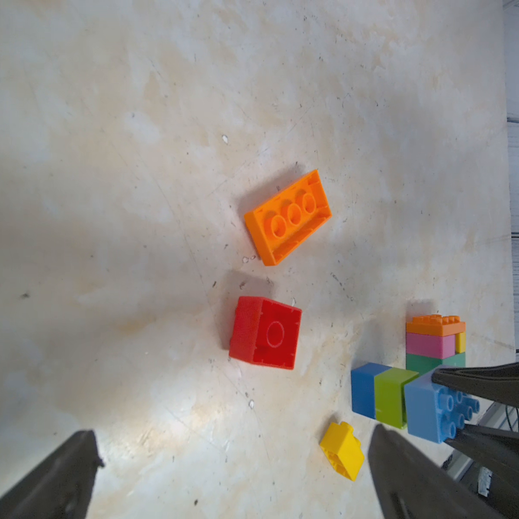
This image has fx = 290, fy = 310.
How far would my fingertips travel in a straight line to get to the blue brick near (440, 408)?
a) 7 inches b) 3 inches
a)
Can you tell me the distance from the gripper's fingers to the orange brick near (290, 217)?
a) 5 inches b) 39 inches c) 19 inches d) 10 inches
a)
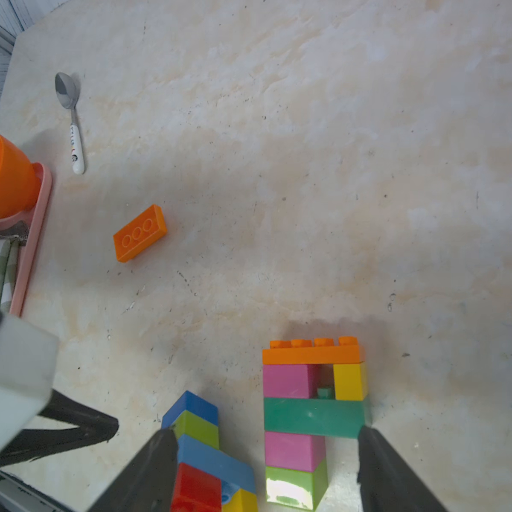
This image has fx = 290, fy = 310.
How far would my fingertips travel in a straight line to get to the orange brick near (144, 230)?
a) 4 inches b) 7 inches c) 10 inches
c)
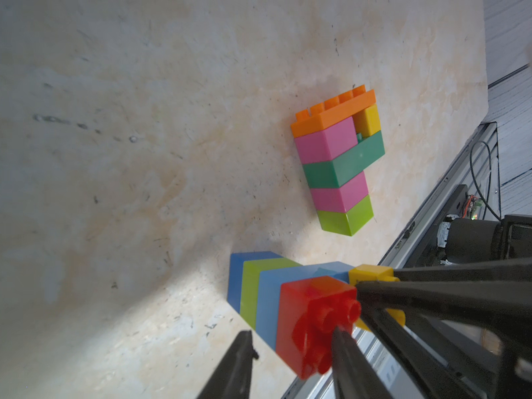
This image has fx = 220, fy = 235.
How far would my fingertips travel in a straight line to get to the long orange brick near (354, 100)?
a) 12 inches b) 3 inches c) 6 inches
c)
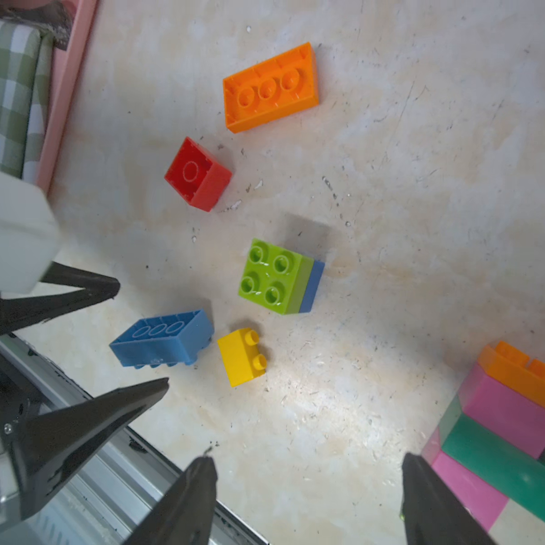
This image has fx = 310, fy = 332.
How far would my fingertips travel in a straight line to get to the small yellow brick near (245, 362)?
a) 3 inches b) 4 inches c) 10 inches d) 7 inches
b)
